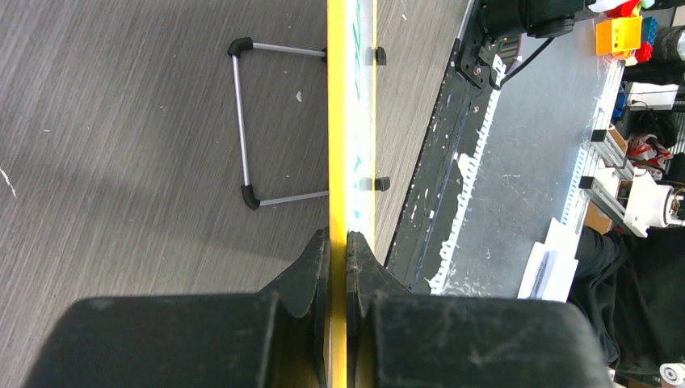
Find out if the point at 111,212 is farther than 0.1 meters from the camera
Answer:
yes
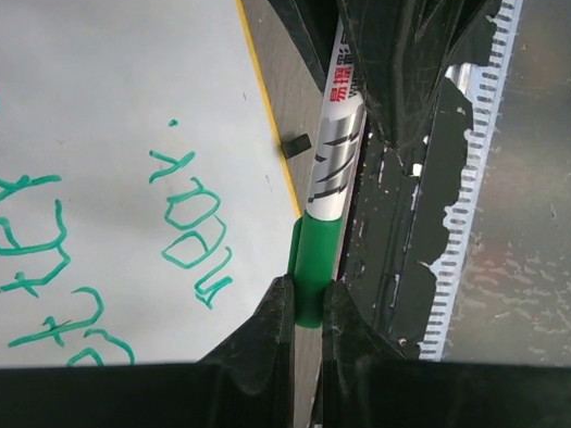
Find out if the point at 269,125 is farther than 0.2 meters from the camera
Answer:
yes
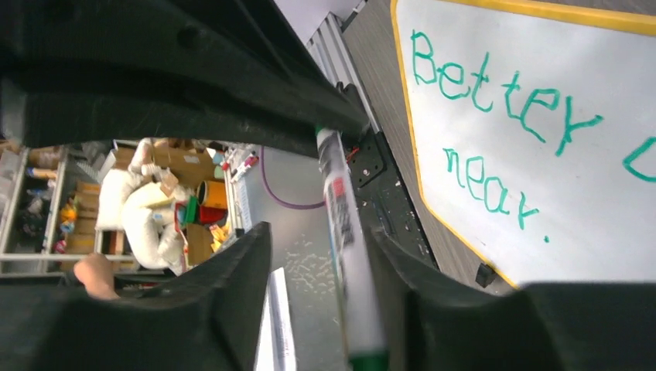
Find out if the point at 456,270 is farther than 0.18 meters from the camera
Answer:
yes
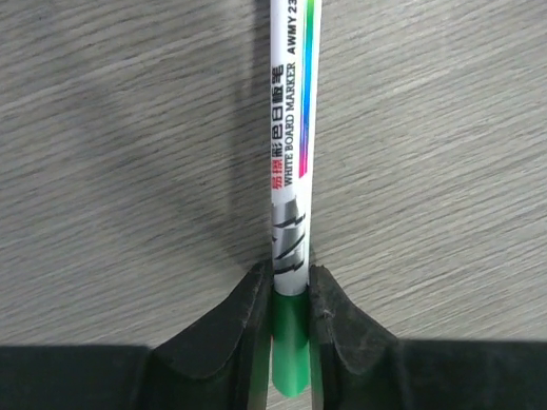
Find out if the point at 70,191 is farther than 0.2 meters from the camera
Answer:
no
